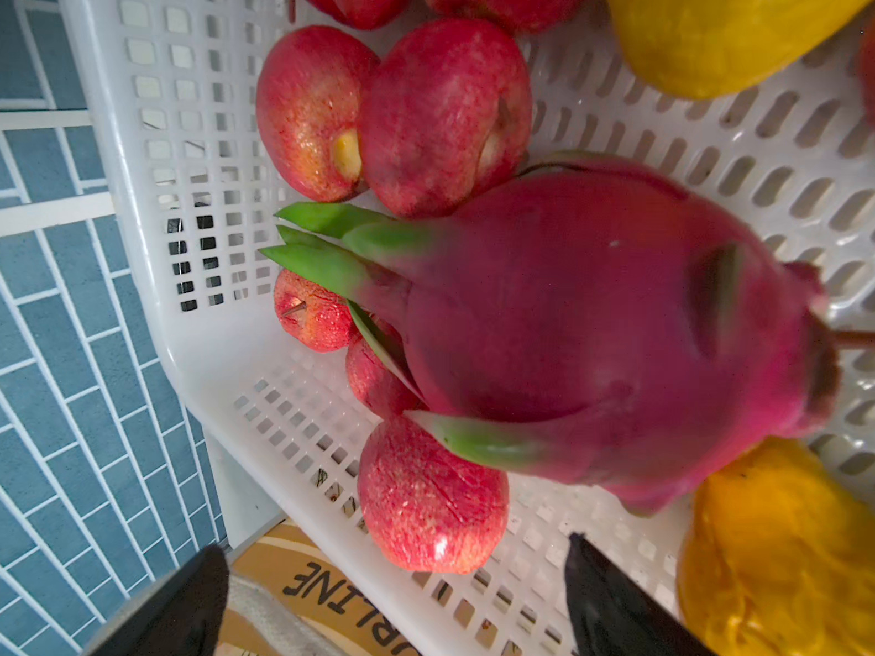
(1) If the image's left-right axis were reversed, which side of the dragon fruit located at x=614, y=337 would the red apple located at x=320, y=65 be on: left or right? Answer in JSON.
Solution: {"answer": "right"}
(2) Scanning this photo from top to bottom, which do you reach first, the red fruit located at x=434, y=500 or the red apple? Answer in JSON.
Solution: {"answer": "the red apple"}
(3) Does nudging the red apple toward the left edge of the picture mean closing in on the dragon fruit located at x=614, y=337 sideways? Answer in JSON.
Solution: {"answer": "no"}
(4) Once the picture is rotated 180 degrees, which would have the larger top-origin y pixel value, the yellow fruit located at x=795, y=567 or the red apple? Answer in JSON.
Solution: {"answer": "the red apple"}
